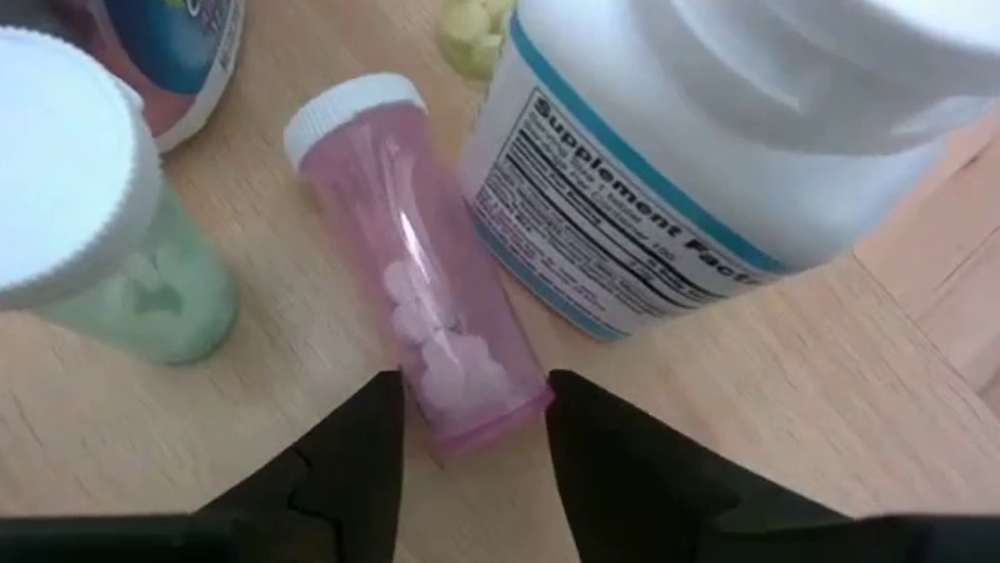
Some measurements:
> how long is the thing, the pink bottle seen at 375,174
My estimate is 0.065 m.
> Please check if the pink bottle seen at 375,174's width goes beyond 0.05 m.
No.
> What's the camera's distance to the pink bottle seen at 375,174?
I'd estimate 0.101 m.
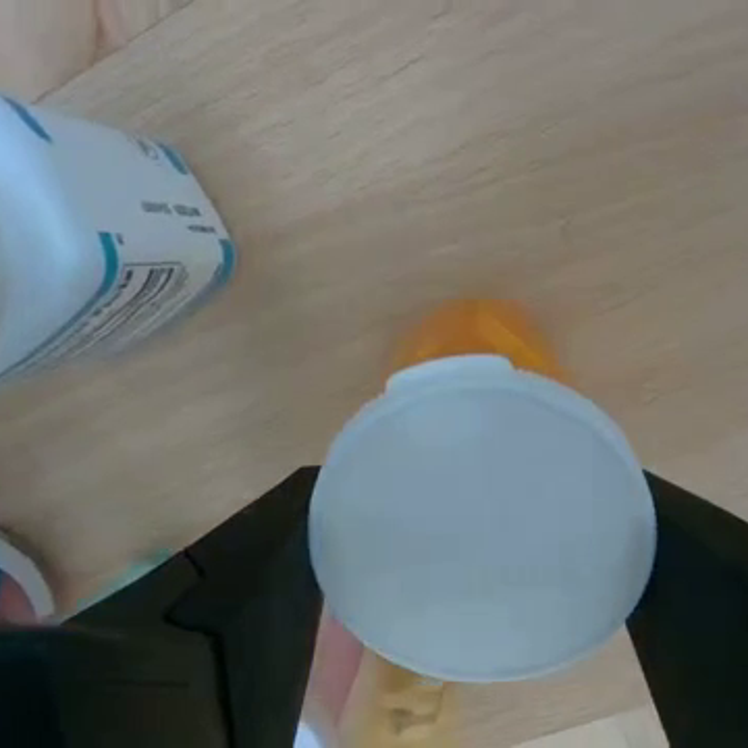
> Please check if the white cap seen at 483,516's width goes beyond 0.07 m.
No.
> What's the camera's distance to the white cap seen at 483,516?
I'd estimate 0.083 m.
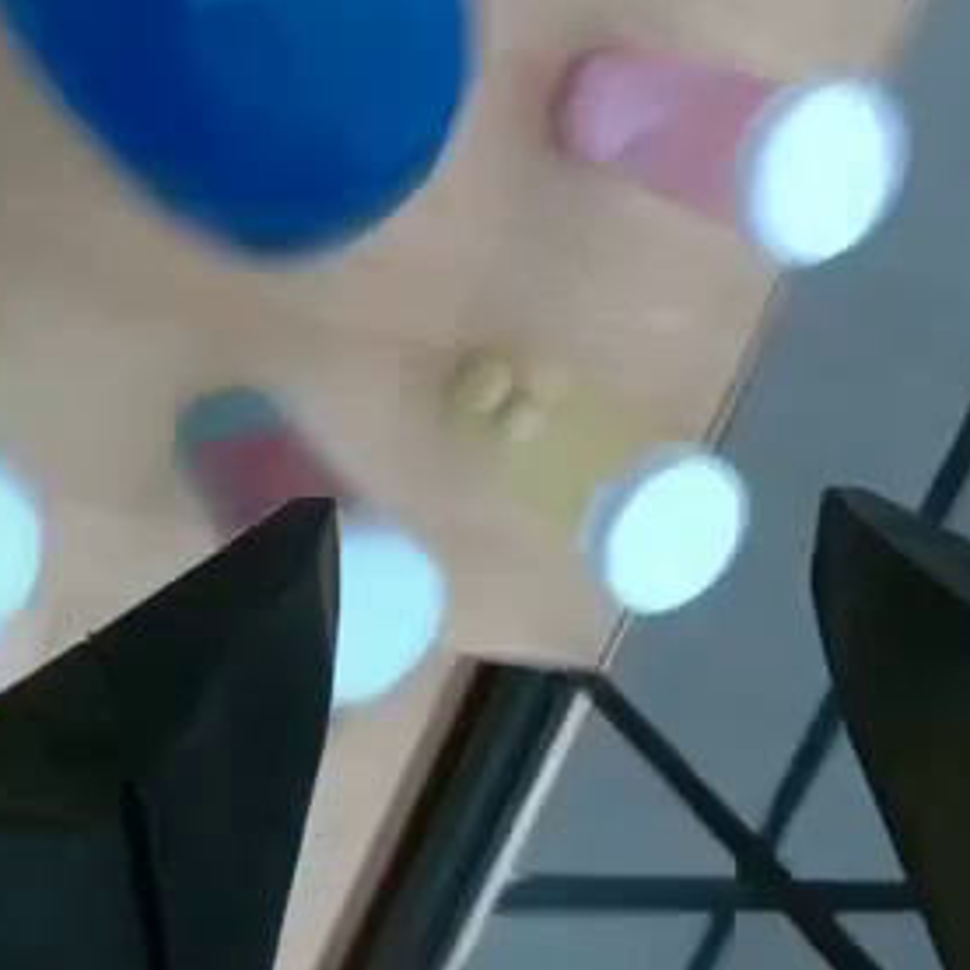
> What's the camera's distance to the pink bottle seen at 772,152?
I'd estimate 0.158 m.
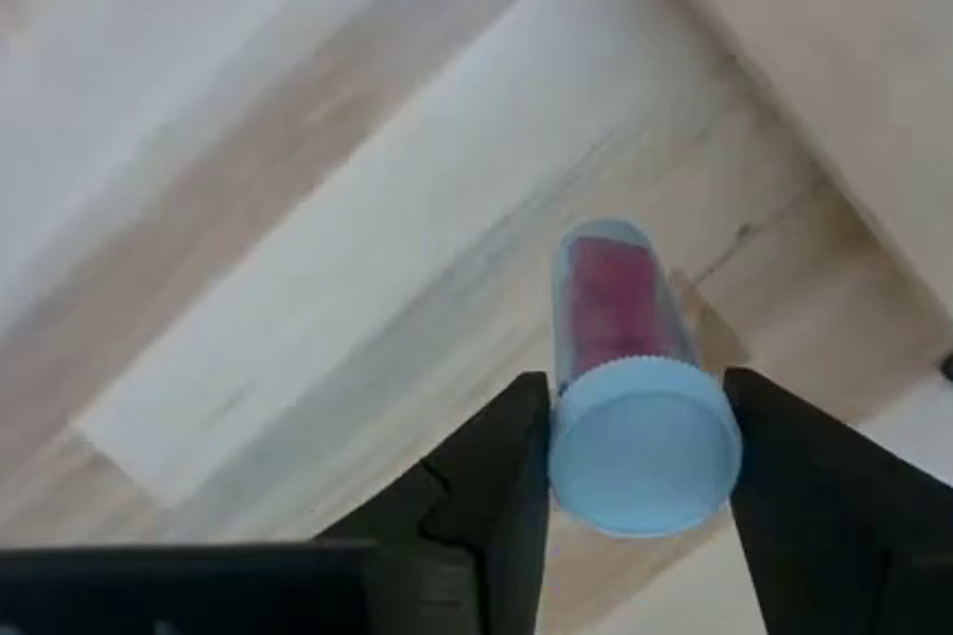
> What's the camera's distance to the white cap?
I'd estimate 0.087 m.
